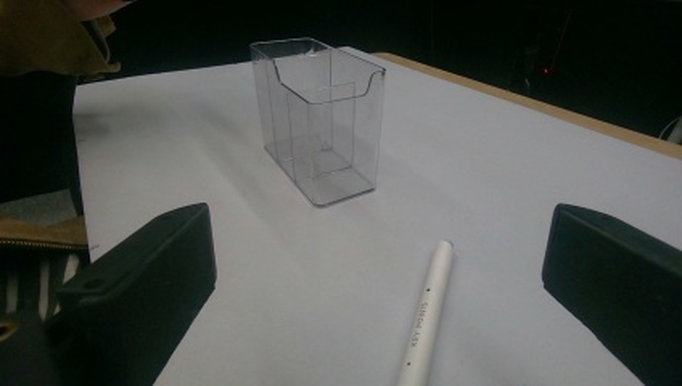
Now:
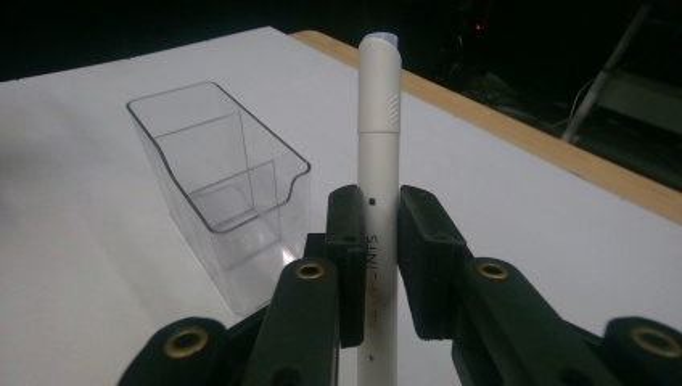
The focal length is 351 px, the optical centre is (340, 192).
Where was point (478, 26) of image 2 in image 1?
[546, 70]
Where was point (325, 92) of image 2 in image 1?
[394, 86]
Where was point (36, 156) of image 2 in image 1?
[168, 113]
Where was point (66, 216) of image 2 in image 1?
[188, 144]
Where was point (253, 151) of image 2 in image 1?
[338, 80]
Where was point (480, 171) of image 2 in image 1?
[538, 139]
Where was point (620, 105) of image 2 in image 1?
out of view
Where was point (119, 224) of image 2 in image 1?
[226, 151]
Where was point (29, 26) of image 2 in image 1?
[164, 49]
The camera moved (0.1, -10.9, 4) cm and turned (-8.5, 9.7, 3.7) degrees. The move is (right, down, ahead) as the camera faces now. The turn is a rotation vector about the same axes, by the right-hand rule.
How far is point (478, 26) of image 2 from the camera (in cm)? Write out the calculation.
Same point in image 1: (546, 70)
Lens distortion: small
With the camera's turn undone = (546, 70) rotated by (8.5, -9.7, -3.7) degrees = (473, 9)
Shift in y = 9 - 26 = -17 px
Pixels from centre = 9 - 192 = -183 px
Depth = (focal length × move down - pixels from centre × move ahead) / shift = (351 × (-10.9) - (-183) × 4) / (-17) = (-3825.9 - (-732)) / (-17) = -3093.9 / (-17) = 182.0 cm
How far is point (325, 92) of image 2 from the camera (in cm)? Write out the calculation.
Same point in image 1: (394, 86)
Lens distortion: small
With the camera's turn undone = (394, 86) rotated by (8.5, -9.7, -3.7) degrees = (326, 26)
Shift in y = 26 - 92 = -66 px
Pixels from centre = 26 - 192 = -166 px
Depth = (focal length × move down - pixels from centre × move ahead) / shift = (351 × (-10.9) - (-166) × 4) / (-66) = (-3825.9 - (-664)) / (-66) = -3161.9 / (-66) = 47.9 cm
